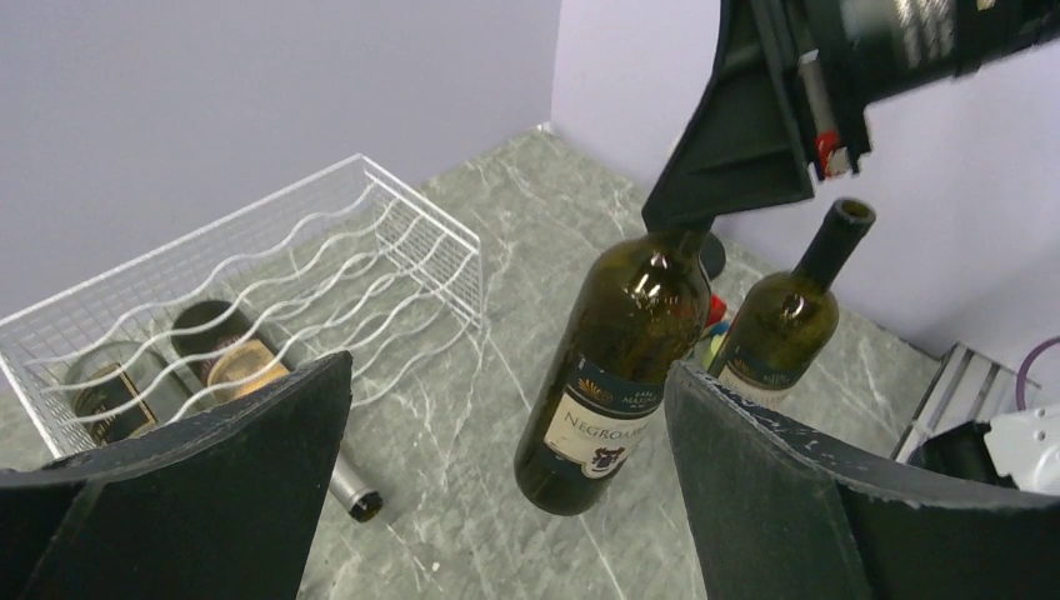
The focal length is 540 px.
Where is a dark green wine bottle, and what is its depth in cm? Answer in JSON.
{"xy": [785, 321], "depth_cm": 43.2}
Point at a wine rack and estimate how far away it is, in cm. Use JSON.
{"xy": [344, 261], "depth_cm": 70.9}
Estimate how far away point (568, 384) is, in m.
0.333
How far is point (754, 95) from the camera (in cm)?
22.2
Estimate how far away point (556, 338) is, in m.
0.655
